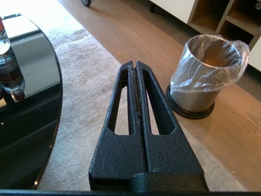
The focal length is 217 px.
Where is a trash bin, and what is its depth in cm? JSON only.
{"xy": [206, 73], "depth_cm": 75.6}
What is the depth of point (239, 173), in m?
0.808
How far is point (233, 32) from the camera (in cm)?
118.1
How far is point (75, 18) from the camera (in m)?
1.455
